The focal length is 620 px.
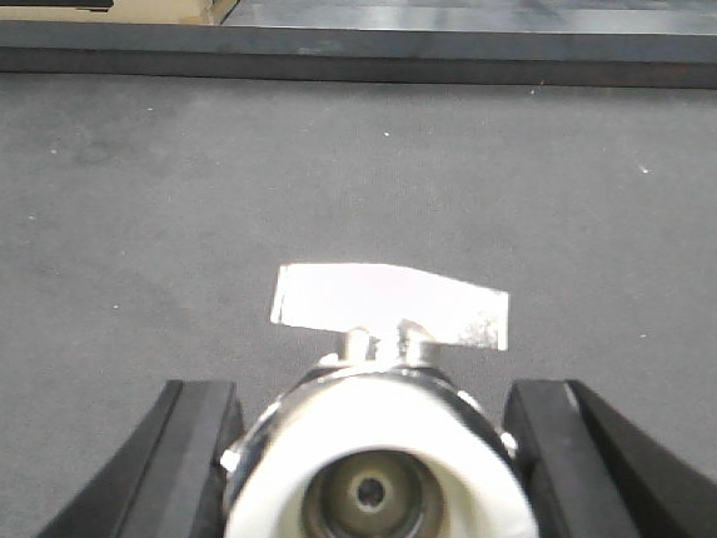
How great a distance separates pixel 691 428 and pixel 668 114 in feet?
1.643

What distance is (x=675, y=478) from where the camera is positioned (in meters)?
0.080

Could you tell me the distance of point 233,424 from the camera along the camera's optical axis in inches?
4.03

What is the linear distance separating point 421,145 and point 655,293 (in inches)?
13.27

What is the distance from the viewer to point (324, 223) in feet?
2.308

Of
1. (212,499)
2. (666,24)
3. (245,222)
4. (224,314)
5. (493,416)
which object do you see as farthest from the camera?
(666,24)

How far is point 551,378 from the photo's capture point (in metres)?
0.557

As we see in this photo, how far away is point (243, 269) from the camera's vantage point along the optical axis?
2.145 feet

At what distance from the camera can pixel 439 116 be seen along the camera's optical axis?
845mm

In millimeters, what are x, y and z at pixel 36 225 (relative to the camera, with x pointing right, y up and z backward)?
(-357, 48, -700)

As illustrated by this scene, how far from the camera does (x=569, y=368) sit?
564 millimetres

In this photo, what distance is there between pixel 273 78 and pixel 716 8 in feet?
2.392

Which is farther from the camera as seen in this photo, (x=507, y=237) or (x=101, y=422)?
(x=507, y=237)

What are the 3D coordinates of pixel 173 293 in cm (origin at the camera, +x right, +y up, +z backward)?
(-18.7, -2.5, -63.2)

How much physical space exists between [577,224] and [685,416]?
0.244 metres

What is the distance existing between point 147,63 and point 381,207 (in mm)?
461

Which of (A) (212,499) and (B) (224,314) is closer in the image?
(A) (212,499)

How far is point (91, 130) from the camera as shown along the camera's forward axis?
0.826m

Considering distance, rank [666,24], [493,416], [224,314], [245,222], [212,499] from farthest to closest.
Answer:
1. [666,24]
2. [245,222]
3. [224,314]
4. [493,416]
5. [212,499]

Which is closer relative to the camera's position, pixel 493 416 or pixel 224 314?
pixel 493 416

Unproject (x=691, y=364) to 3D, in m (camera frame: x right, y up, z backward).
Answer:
(0.304, -0.087, -0.564)

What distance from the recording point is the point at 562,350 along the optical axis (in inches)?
22.72

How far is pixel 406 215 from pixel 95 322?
0.343m
